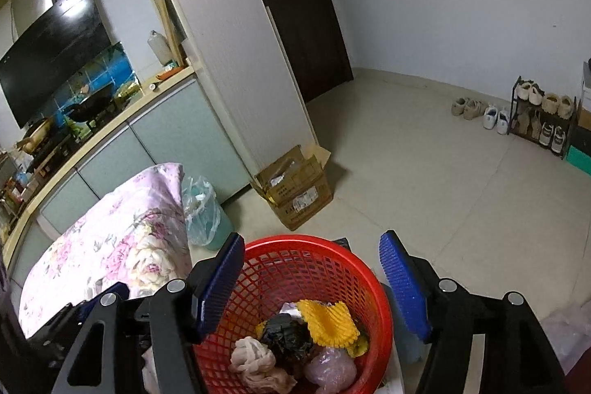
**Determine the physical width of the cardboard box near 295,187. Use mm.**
about 306 millimeters

